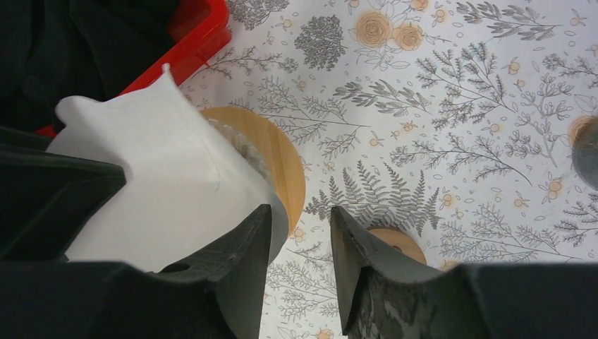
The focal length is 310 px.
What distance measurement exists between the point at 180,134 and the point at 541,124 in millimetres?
378

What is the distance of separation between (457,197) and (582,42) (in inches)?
8.23

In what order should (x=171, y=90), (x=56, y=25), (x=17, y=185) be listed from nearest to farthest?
(x=17, y=185), (x=171, y=90), (x=56, y=25)

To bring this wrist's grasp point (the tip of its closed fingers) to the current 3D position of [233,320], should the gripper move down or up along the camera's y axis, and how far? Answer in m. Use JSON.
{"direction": "down", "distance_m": 0.017}

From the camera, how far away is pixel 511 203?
34.4 centimetres

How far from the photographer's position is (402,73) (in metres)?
0.345

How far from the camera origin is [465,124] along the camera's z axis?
0.342 m

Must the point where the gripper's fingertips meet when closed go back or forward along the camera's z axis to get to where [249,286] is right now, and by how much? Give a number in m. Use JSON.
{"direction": "back", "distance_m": 0.057}

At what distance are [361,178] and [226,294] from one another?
0.306m

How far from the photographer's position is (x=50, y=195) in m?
0.121

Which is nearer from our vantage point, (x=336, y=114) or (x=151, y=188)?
(x=151, y=188)

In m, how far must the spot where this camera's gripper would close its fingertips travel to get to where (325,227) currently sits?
0.224

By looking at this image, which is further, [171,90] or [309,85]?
[309,85]

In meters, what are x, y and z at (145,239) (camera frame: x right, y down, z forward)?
(-0.074, 0.031, 0.144)

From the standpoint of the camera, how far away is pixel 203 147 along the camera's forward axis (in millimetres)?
138

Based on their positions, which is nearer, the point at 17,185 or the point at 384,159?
the point at 17,185

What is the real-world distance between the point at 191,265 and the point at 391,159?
0.310m

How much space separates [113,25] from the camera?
0.303 meters

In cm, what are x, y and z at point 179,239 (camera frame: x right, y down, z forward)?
(-5.8, 3.1, 14.4)

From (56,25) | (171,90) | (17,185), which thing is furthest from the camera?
(56,25)

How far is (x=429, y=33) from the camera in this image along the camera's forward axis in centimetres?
33.9

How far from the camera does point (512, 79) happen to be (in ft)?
1.095

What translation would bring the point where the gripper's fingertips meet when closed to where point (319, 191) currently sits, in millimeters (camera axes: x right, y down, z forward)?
(21, 4, 215)

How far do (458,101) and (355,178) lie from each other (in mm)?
143

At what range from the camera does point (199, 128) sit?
13.7 cm

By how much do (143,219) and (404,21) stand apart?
0.334 m

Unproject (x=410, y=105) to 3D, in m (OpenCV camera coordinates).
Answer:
(0.124, -0.077, 0.347)
